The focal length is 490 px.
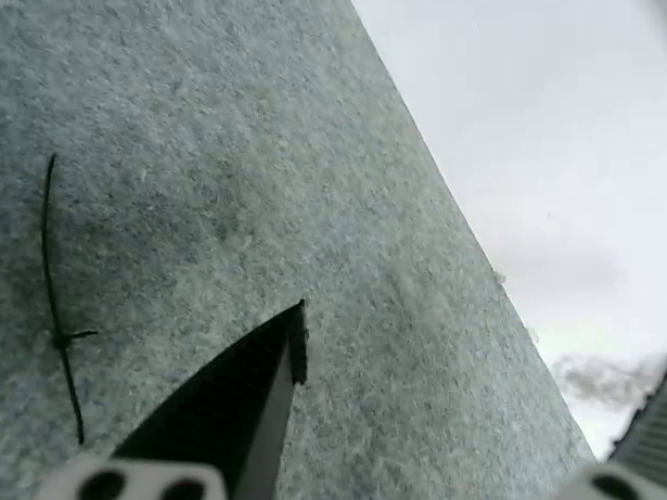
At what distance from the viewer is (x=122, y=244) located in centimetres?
19.3

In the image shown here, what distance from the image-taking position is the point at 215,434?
87mm

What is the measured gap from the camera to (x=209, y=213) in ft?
0.761

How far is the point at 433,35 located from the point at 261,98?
0.714ft

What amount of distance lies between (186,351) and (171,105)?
12.4cm

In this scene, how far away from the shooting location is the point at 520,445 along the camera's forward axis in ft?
1.171

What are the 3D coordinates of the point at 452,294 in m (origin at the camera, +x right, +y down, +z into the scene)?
(0.092, 0.034, 0.377)

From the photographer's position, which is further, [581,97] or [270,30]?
[581,97]

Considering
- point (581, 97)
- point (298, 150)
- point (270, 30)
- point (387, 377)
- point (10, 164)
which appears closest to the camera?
point (10, 164)

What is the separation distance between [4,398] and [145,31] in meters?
0.187

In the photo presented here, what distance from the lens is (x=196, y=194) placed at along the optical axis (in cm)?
23.1

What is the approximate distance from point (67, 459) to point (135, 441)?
87 millimetres

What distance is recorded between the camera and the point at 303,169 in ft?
0.989

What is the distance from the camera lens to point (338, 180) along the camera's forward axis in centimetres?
32.6

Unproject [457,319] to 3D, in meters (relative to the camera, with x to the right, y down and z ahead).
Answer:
(0.093, 0.052, 0.367)

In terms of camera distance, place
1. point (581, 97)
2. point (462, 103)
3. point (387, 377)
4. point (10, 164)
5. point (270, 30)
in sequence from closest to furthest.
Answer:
1. point (10, 164)
2. point (387, 377)
3. point (270, 30)
4. point (581, 97)
5. point (462, 103)

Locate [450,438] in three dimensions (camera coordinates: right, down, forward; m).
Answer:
(0.071, 0.114, 0.298)

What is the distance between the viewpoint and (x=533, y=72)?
40.6 cm

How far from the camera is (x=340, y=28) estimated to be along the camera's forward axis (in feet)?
1.396

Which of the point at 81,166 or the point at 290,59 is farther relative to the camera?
the point at 290,59

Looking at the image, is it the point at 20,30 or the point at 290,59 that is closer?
the point at 20,30

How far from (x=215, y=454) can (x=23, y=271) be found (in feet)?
0.391

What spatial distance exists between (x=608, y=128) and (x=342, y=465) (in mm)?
331
